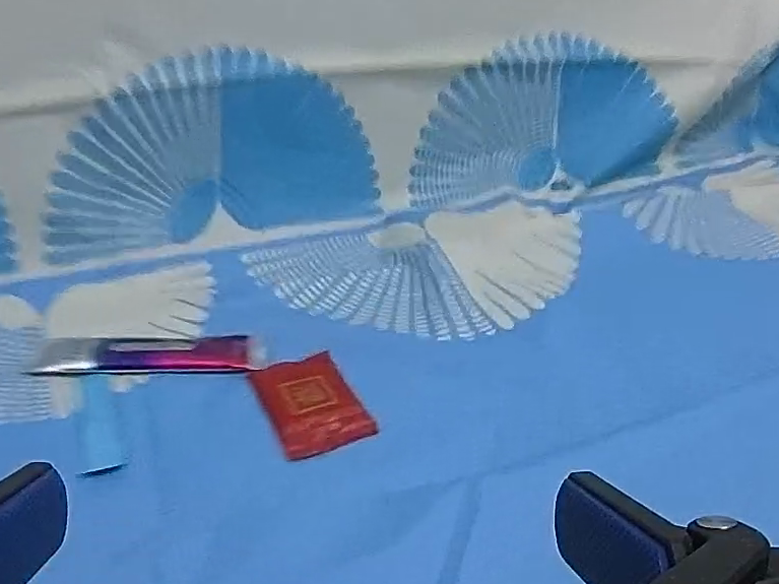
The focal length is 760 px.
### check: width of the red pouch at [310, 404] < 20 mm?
nope

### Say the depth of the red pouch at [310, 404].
approx. 450 mm

